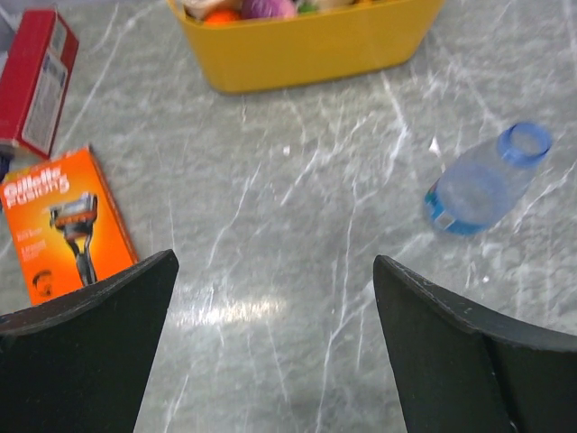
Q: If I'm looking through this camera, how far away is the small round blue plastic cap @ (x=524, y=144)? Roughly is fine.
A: From where the picture was taken, the small round blue plastic cap @ (x=524, y=144) is about 24 cm away.
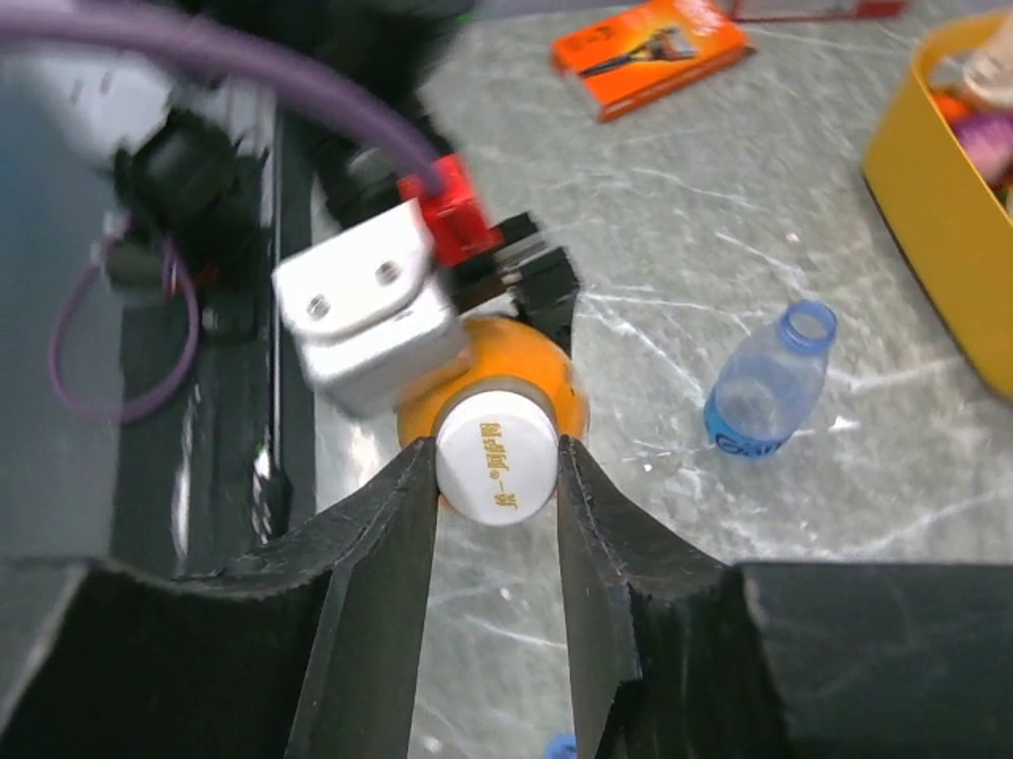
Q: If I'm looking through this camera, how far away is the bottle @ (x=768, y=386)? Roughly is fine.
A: From where the picture was taken, the bottle @ (x=768, y=386) is about 38 cm away.
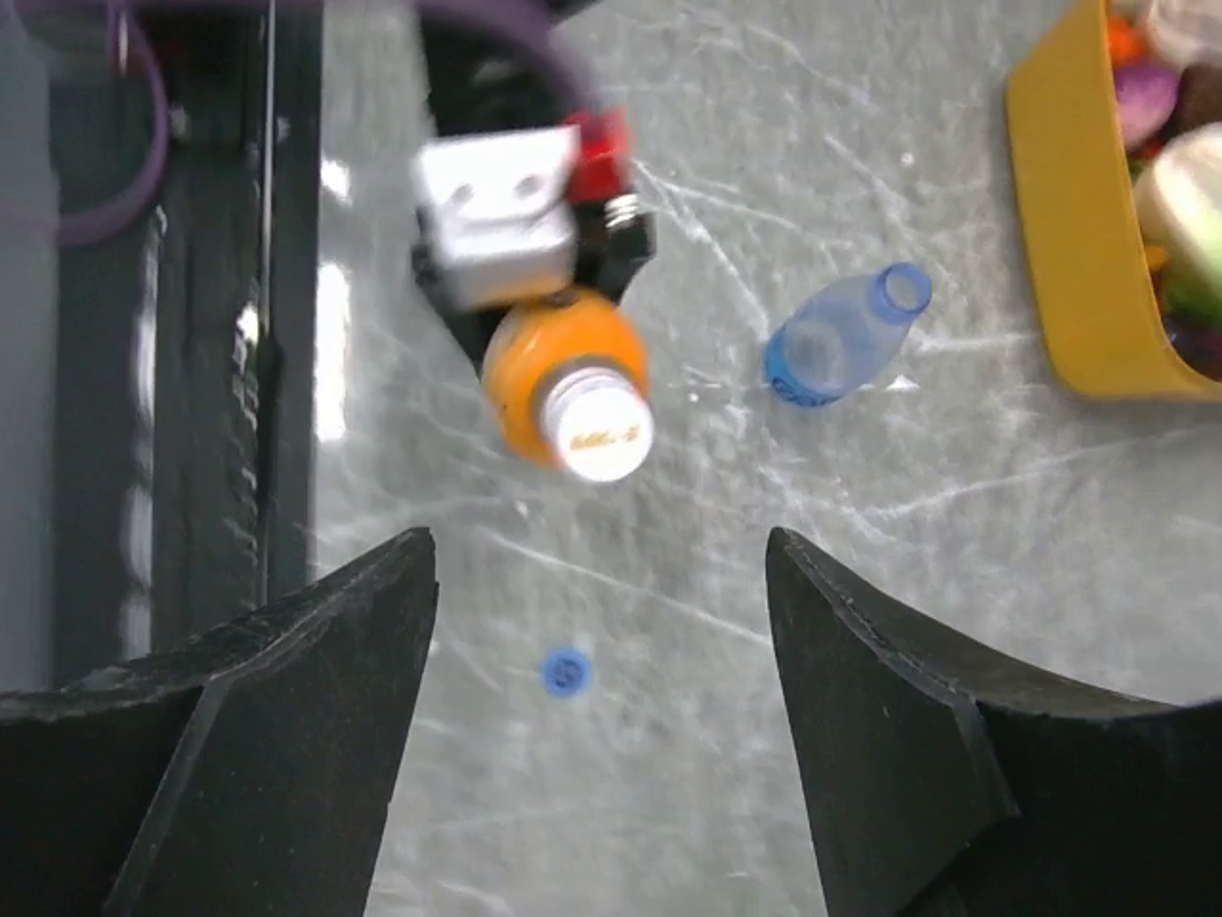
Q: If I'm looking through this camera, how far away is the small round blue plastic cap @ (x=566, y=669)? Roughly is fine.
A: From where the picture was taken, the small round blue plastic cap @ (x=566, y=669) is about 50 cm away.
